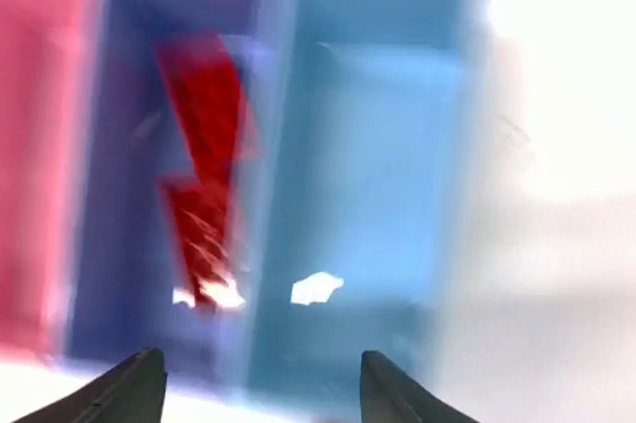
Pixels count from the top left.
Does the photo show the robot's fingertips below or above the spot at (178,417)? above
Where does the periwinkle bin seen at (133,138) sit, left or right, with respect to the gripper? left
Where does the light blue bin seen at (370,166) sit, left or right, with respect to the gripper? right
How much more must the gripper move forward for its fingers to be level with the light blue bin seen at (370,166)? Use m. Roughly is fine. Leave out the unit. 0.14
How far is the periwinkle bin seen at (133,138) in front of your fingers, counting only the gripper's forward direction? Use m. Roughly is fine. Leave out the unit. 0.16
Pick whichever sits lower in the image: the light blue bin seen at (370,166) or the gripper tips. the gripper tips
